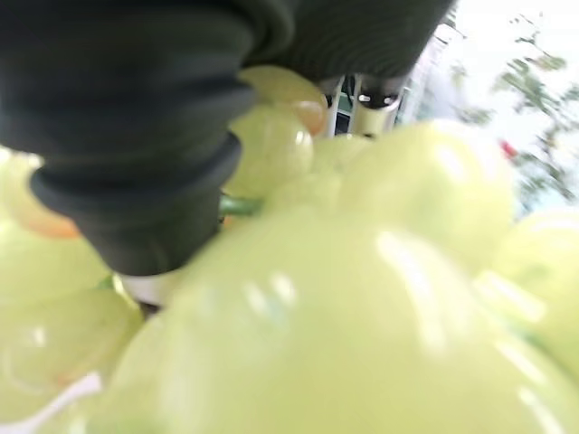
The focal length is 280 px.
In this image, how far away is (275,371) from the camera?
6.7 cm

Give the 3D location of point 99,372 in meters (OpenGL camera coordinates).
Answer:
(-0.053, -0.043, -0.087)

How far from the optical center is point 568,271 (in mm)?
76

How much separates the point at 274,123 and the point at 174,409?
0.076 m

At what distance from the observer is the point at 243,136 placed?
0.077 m

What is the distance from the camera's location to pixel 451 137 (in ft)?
0.288

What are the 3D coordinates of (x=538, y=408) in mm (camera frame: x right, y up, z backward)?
(62, -42, -66)

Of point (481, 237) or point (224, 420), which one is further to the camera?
point (481, 237)

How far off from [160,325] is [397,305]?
0.208ft

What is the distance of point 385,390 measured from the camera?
0.216 ft

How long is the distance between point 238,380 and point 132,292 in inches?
1.53

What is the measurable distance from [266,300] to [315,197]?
0.112ft

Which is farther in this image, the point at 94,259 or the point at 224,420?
the point at 94,259

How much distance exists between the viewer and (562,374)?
0.228 feet

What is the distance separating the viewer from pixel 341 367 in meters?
0.068

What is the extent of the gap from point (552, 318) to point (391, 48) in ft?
0.275

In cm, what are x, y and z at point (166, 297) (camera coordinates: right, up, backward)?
(-3.1, -1.9, -8.1)

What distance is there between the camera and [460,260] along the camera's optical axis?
0.083 metres

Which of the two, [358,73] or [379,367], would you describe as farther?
[358,73]

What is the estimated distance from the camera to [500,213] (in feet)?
0.284

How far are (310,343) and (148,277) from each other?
0.148 ft
